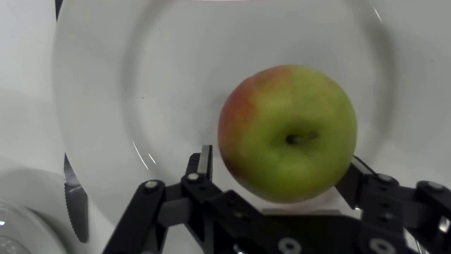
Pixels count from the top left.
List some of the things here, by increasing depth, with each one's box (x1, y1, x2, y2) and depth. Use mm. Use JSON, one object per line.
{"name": "green red apple", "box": [218, 65, 357, 203], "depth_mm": 119}
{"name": "white plate", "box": [54, 0, 451, 222], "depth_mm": 174}
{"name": "knife", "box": [64, 154, 88, 243], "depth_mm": 193}

